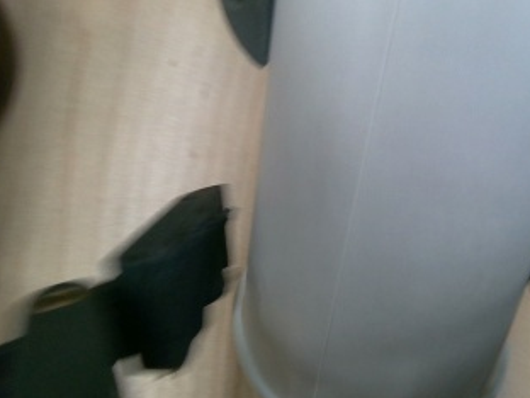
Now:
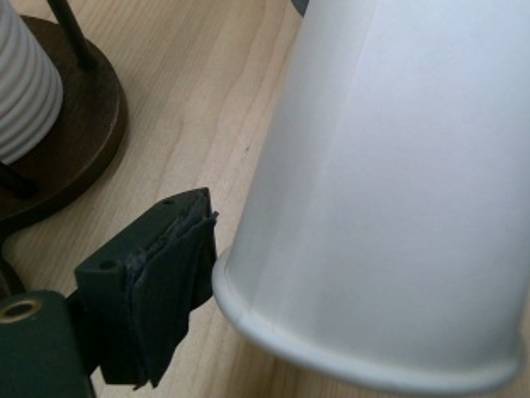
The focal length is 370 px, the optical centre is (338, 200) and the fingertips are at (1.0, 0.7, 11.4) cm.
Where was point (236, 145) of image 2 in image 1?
[160, 60]
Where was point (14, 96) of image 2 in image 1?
out of view
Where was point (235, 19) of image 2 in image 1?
out of view
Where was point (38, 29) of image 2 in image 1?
out of view
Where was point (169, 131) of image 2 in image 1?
[69, 48]
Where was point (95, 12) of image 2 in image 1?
out of view
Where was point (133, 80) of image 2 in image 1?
out of view
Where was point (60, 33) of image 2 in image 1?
out of view
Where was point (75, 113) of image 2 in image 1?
out of view
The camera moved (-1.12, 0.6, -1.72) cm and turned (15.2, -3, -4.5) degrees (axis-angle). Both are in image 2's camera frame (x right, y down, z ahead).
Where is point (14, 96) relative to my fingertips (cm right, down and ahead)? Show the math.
Match in image 1: out of view, so can't triangulate
Estimated depth ≈ 13.1 cm
Right of the camera = (x − centre x) × depth ÷ focal length = (14 − 338) × 13.1 ÷ 370 = -11.5 cm
Down from the camera = (y − centre y) × depth ÷ focal length = (96 − 200) × 13.1 ÷ 370 = -3.7 cm
Offset = (right, down, depth) − fingertips = (-11.5, -3.7, 13.1) − (1.0, 0.7, 11.4) = (-12.5, -4.4, 1.7) cm
Is that point where the fingertips would close? no
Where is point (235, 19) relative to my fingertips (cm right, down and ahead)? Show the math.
Match in image 1: out of view, so can't triangulate
Estimated depth ≈ 20.9 cm
Right of the camera = (x − centre x) × depth ÷ focal length = (235 − 338) × 20.9 ÷ 370 = -5.8 cm
Down from the camera = (y − centre y) × depth ÷ focal length = (19 − 200) × 20.9 ÷ 370 = -10.2 cm
Offset = (right, down, depth) − fingertips = (-5.8, -10.2, 20.9) − (1.0, 0.7, 11.4) = (-6.8, -10.9, 9.5) cm
Is that point where the fingertips would close? no
